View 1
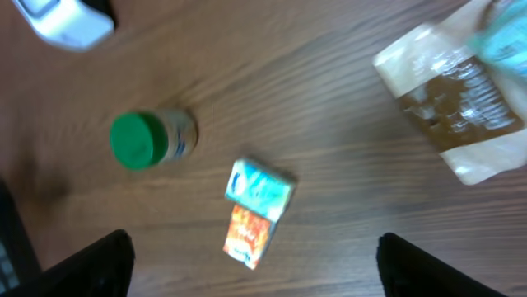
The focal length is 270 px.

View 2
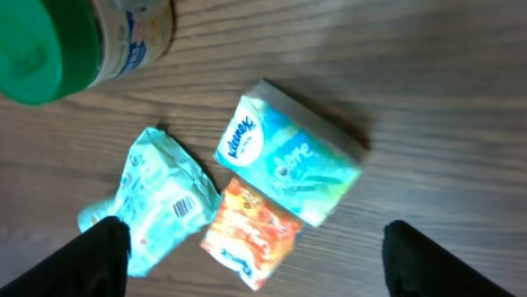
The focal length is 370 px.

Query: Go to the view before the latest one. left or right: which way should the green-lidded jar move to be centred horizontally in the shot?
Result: right
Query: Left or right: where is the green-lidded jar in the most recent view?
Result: left
